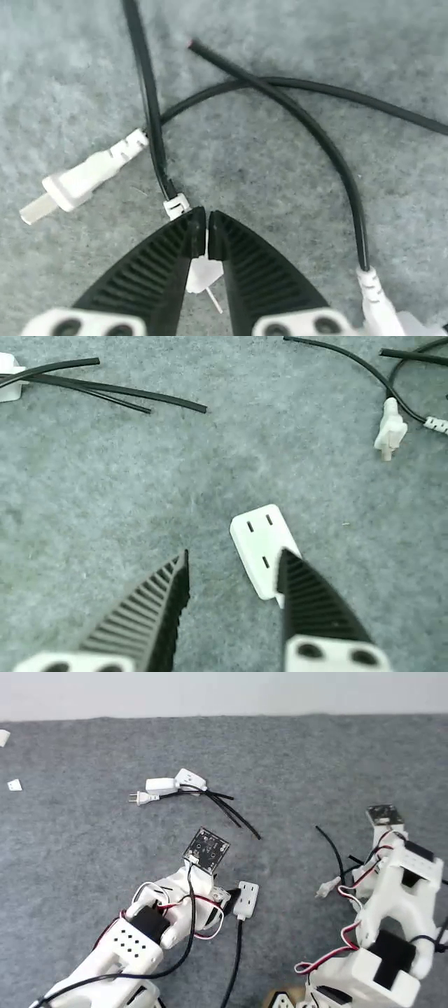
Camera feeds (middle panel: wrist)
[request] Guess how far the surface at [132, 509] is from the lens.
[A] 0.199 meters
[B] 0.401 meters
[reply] A
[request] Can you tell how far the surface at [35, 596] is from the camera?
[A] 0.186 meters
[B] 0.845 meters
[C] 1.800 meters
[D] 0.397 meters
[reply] A
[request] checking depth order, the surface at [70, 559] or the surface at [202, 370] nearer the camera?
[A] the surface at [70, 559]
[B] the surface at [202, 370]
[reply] A
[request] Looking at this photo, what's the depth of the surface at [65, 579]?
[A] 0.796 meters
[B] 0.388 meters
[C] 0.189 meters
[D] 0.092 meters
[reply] C
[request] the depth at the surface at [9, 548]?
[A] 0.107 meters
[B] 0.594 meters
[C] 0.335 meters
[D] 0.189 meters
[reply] D
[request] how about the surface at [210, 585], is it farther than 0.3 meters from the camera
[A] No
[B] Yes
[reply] A
